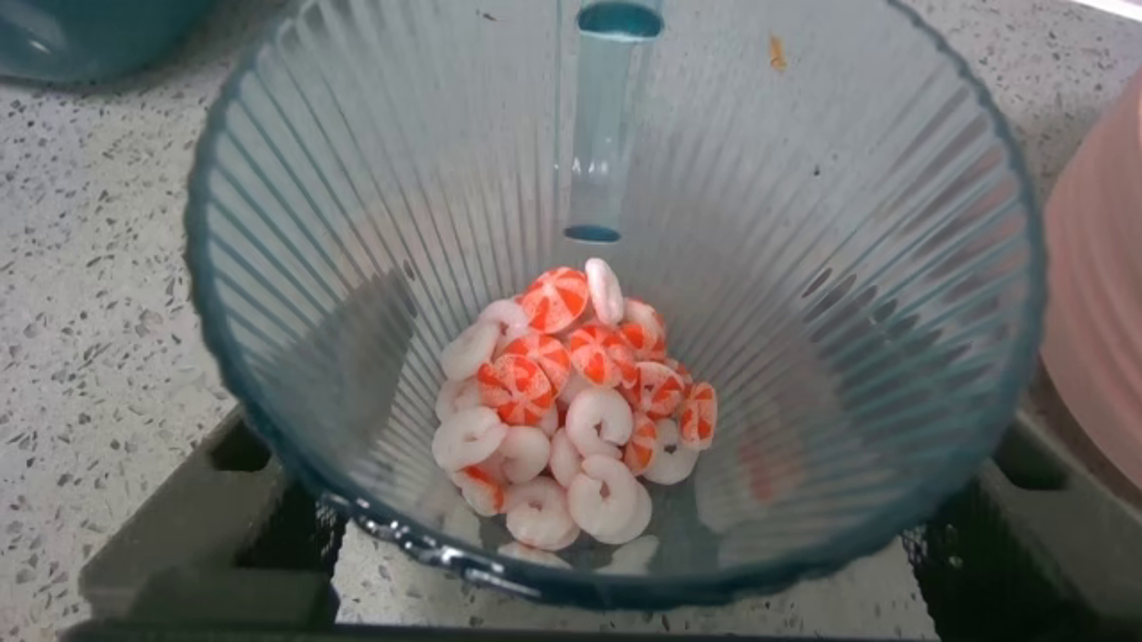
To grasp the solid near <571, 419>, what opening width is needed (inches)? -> Approximately 0.6 in.
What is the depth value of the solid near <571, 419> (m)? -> Around 0.121 m.
